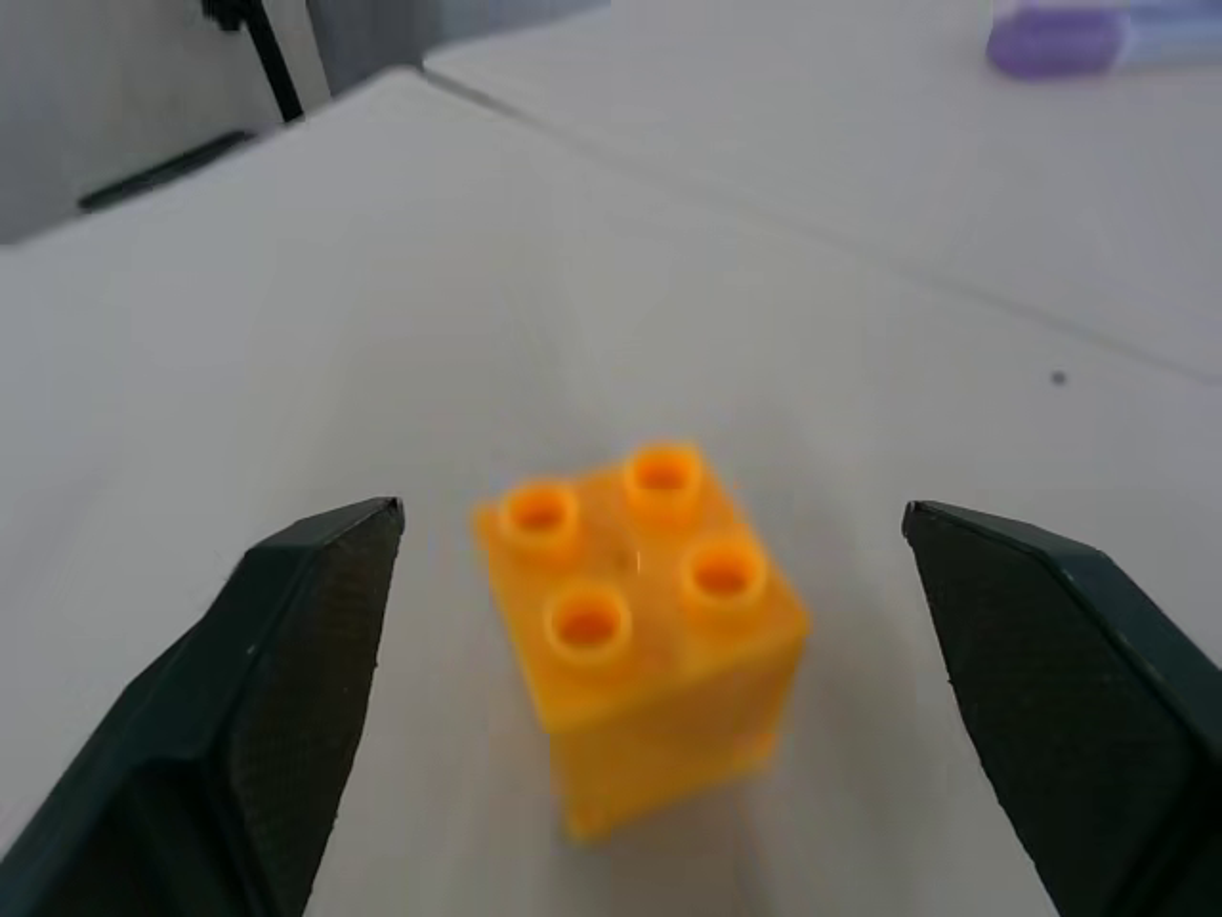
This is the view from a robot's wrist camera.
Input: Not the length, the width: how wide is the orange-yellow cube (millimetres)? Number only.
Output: 35
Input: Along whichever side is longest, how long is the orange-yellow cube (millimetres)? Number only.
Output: 50
